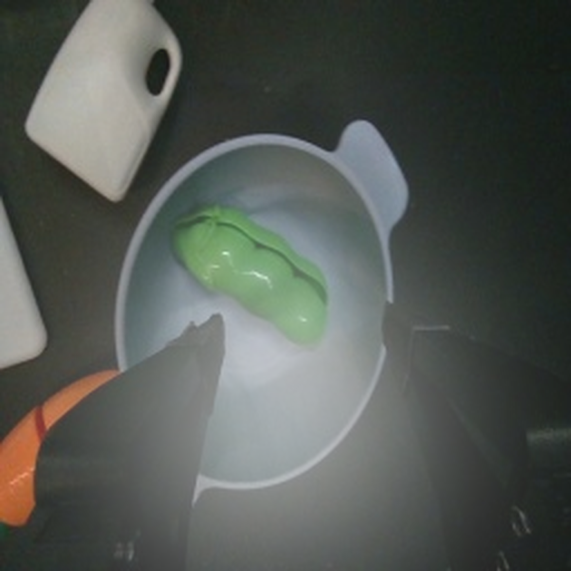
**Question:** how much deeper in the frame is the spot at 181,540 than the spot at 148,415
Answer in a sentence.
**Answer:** The front-to-back separation from the spot at 148,415 back to the spot at 181,540 is 2.2 cm.

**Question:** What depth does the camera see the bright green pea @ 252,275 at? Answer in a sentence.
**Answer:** Relative to the camera, the bright green pea @ 252,275 sits at a depth of 17.3 cm.

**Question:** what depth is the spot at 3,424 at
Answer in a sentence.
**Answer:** The spot at 3,424 appears at a camera distance of 18.0 cm.

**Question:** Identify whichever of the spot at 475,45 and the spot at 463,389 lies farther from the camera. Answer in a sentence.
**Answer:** Comparing how far the spot at 475,45 and the spot at 463,389 are from the camera, the farther is the spot at 475,45.

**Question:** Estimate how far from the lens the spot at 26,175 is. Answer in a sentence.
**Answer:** In this image, the depth of the spot at 26,175 is roughly 16.4 cm.

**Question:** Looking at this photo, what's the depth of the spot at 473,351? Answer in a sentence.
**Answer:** Looking through the camera, the spot at 473,351 is about 10.0 cm away.

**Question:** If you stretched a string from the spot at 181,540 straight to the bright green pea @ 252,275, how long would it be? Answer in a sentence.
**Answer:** Taking depth into account, the spot at 181,540 and the bright green pea @ 252,275 are 9.5 cm apart.

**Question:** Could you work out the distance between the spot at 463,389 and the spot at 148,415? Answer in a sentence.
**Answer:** A straight line from the spot at 463,389 to the spot at 148,415 would be 7.8 cm long.

